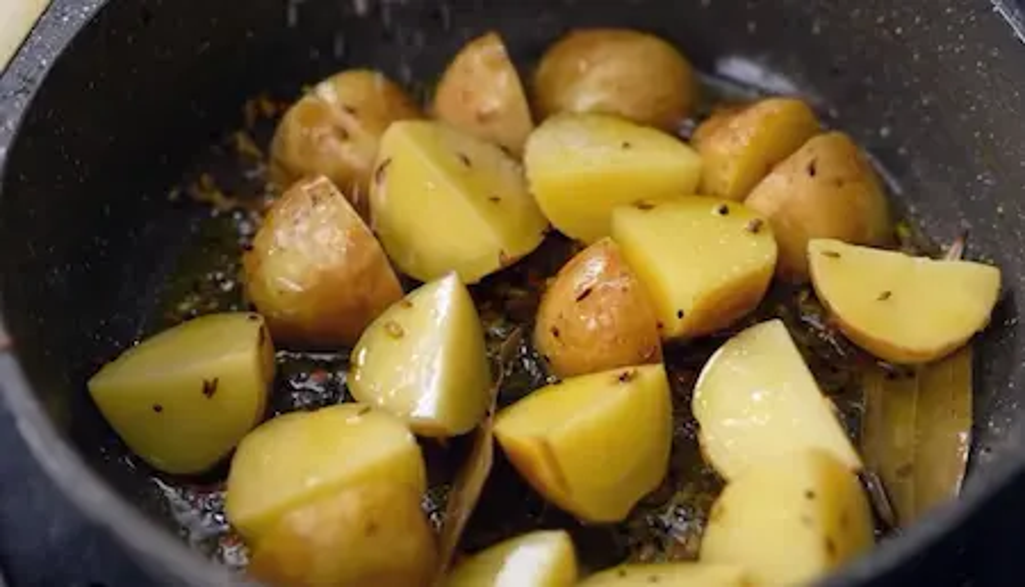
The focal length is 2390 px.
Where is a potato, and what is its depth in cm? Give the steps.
Pixel: (317, 463)
Edge pixels: (228, 490), (411, 433)
Apparent span = sqrt((411 - 228)^2 + (490 - 433)^2) = 192 px
Physical span: about 4.0 cm
Depth = focal length * physical span / apparent span = 2390 * 4.0 / 192 = 49.8 cm
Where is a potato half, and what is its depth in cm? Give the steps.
Pixel: (903, 299)
Edge pixels: (812, 280), (987, 317)
Apparent span = sqrt((987 - 812)^2 + (317 - 280)^2) = 179 px
Physical span: about 4.1 cm
Depth = focal length * physical span / apparent span = 2390 * 4.1 / 179 = 54.7 cm
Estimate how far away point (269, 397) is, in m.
0.550
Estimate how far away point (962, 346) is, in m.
0.548
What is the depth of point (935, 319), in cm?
54.2
